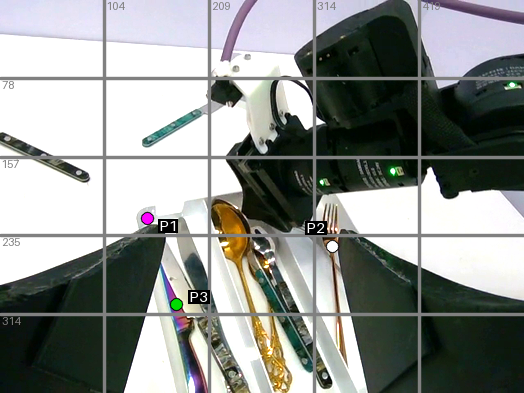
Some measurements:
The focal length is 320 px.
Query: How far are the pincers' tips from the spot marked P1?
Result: 25.0 cm.
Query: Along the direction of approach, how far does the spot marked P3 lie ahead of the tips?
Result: 4.2 cm.
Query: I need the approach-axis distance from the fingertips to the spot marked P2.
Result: 13.5 cm.
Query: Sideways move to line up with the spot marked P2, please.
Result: 9.5 cm right.
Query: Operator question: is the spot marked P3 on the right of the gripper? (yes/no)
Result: No.
